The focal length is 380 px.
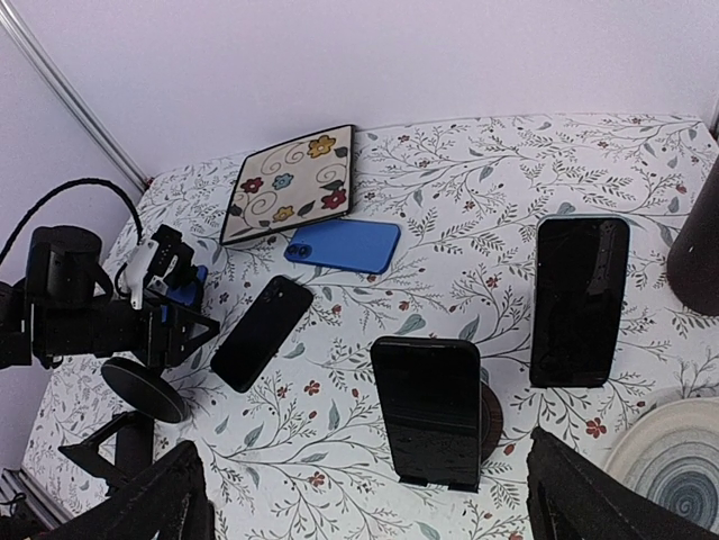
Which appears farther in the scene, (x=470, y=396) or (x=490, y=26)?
(x=490, y=26)

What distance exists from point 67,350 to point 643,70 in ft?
2.54

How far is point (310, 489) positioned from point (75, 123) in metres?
0.86

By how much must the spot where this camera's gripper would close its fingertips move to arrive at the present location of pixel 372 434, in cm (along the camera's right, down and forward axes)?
(0.9, 10.3, 24.2)

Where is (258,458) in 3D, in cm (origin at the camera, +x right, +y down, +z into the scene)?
(-10.6, 19.6, 35.3)

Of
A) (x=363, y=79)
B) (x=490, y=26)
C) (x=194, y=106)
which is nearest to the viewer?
(x=490, y=26)

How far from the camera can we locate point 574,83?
1.480 feet

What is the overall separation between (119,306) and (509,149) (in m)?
0.52

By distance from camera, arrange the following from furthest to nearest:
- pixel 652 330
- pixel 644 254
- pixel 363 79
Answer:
1. pixel 363 79
2. pixel 644 254
3. pixel 652 330

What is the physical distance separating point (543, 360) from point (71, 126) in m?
0.95

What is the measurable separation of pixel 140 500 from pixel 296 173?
0.57 meters

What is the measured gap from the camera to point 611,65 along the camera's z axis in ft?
1.33

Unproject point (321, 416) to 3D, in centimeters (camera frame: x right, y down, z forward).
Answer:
(-3.9, 14.8, 36.1)

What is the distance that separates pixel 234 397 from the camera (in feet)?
1.33

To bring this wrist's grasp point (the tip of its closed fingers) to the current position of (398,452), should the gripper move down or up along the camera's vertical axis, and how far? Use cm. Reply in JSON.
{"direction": "down", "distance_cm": 9.2}

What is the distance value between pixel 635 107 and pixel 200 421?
2.427 ft

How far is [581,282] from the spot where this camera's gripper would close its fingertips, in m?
0.22

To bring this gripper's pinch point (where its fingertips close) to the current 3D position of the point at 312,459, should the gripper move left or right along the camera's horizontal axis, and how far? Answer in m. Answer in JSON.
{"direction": "left", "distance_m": 0.048}

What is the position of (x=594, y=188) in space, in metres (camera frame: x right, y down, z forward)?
(0.287, -0.098, 0.404)

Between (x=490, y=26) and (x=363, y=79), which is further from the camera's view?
(x=363, y=79)

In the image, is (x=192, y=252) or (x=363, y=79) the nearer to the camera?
(x=192, y=252)

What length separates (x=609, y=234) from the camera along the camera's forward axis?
0.23m

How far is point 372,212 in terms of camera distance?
0.50 m

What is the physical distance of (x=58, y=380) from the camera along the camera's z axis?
52.8 cm

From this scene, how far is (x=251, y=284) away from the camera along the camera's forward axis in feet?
1.63

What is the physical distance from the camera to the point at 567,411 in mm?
287

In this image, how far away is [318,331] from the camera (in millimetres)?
421
